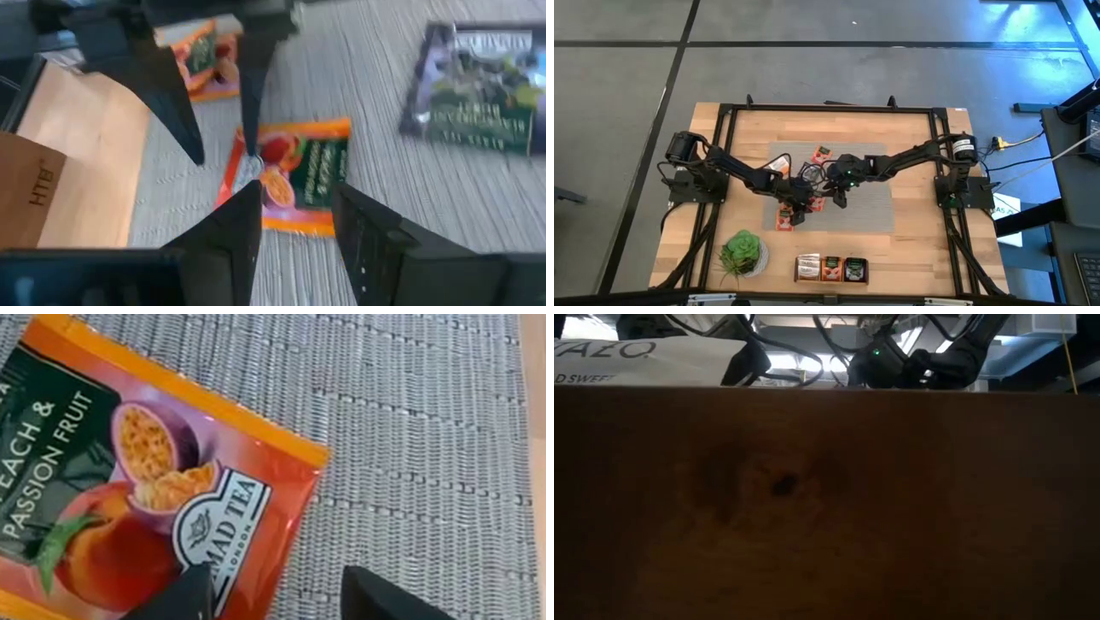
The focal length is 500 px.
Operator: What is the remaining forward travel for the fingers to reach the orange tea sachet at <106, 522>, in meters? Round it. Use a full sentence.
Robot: For the fingertips to be even with the orange tea sachet at <106, 522>, the arm must advance 0.01 m.
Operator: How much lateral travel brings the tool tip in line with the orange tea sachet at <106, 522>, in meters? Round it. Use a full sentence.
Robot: The left-right offset of the orange tea sachet at <106, 522> with respect to the end effector is 0.04 m to the left.
